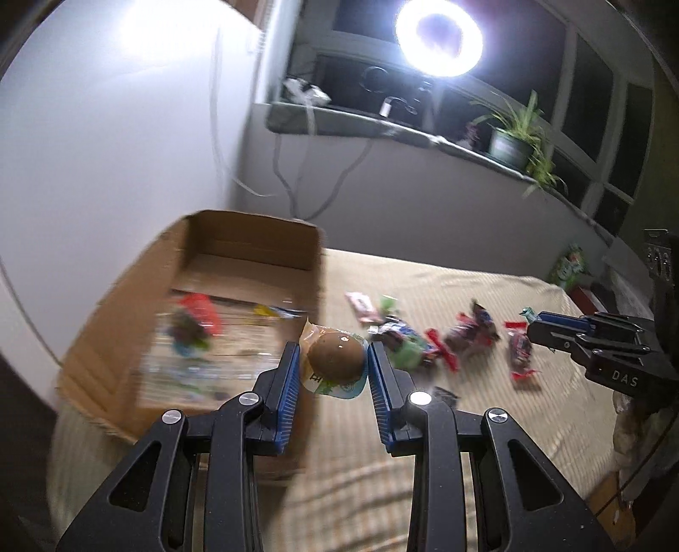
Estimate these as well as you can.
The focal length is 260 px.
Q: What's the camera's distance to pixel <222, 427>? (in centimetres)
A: ~6.2 centimetres
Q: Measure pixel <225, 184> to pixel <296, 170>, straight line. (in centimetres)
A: ~18.9 centimetres
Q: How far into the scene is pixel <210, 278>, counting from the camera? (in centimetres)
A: ~27.3 centimetres
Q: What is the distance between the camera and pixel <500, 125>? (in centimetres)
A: ~61.0 centimetres
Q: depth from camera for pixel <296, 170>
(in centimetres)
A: ~61.9 centimetres
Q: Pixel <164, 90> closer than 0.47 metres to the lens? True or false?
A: true
